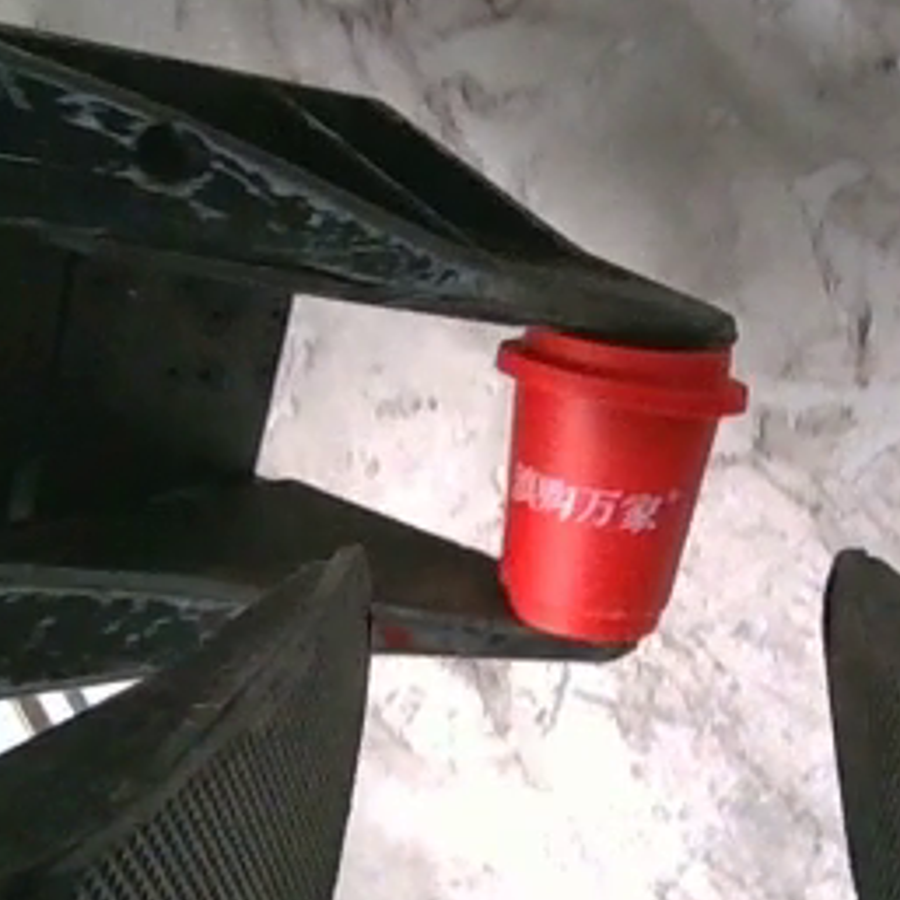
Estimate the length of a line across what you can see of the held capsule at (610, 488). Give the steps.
Actual size ≈ 4.3 cm
Endpoints: (594, 642), (625, 345)
Size in pixels = √((625 - 594)² + (642 - 345)²) = 299 px
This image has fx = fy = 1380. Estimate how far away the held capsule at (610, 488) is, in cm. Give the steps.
Distance = focal length · actual size / size in pixels = 1380 · 4.3 / 299 = 19.8 cm
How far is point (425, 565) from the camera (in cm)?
21.5
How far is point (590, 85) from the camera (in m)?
0.36
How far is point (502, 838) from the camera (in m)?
0.36
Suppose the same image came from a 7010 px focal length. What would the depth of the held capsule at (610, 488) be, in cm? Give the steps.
Distance = focal length · actual size / size in pixels = 7010 · 4.3 / 299 = 100.8 cm
